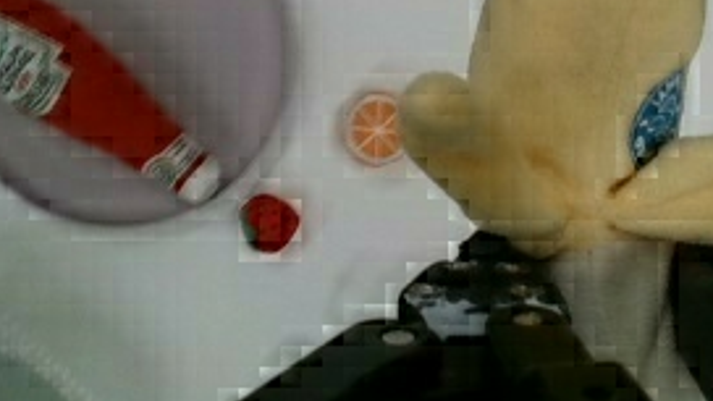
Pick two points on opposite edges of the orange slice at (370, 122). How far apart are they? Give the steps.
Actual size ≈ 5.1 cm
Edges: (368, 95), (375, 163)
Size in the image = √((375 - 368)² + (163 - 95)²) = 68 px
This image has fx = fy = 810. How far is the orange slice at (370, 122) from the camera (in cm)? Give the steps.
Depth = focal length · actual size / size in the image = 810 · 5.1 / 68 = 60.8 cm
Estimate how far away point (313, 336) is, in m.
0.593
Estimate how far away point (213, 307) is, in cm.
59.3
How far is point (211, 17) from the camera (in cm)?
59.9
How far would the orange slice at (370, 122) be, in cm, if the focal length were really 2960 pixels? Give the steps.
Depth = focal length · actual size / size in the image = 2960 · 5.1 / 68 = 222.0 cm
